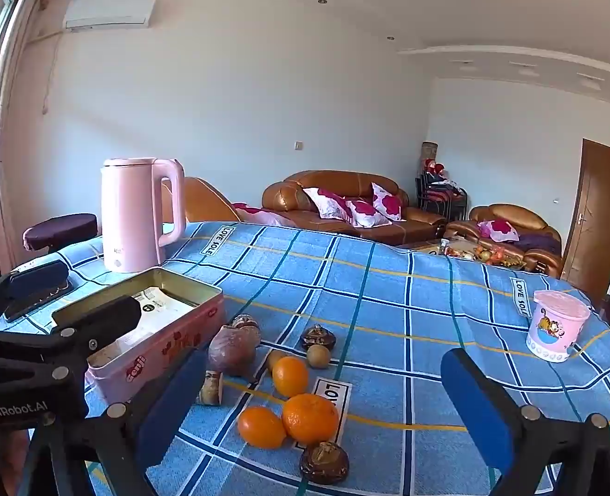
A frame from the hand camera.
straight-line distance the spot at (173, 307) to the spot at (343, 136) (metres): 3.23
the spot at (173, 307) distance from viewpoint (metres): 0.37
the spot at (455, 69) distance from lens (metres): 3.29
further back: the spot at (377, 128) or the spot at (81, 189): spot at (377, 128)
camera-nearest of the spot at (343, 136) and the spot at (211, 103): spot at (211, 103)
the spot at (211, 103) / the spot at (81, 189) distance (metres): 1.32
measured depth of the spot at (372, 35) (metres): 2.92
